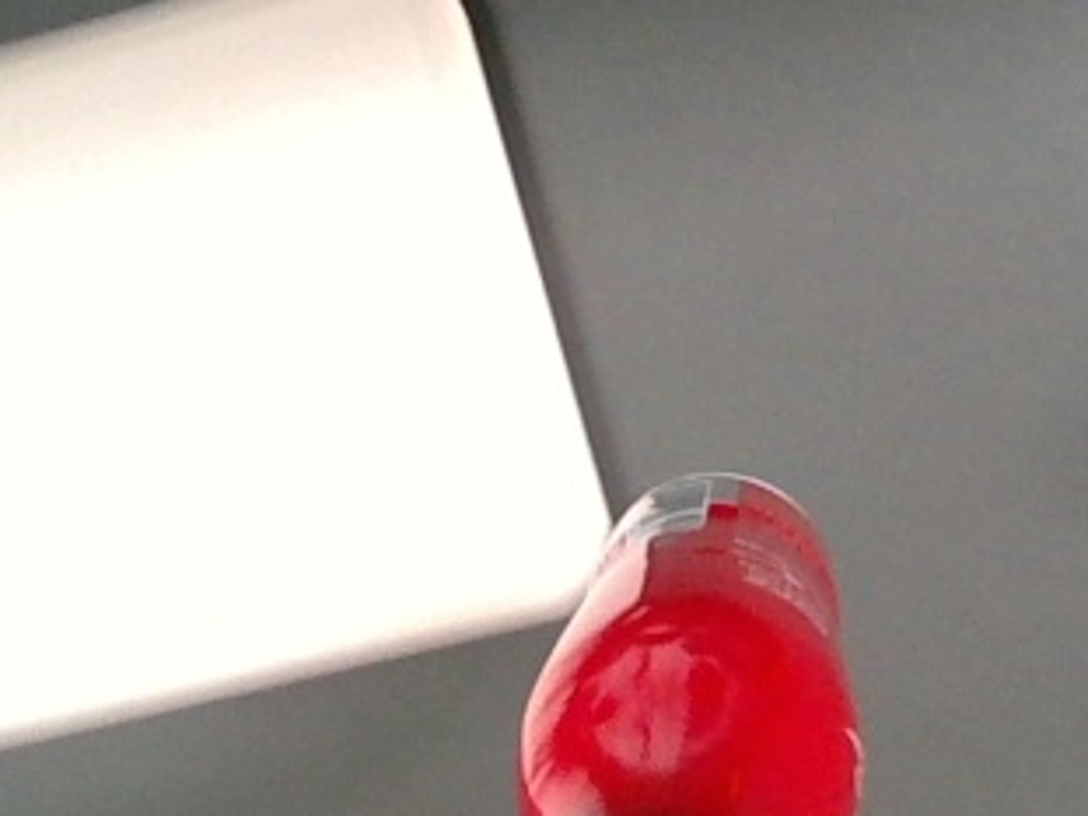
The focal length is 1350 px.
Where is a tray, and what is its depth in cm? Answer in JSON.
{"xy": [117, 344], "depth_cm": 53.0}
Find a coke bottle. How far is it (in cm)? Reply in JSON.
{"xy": [683, 730], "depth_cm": 16.5}
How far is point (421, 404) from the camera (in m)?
0.53
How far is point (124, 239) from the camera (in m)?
0.52
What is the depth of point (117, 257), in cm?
52.3
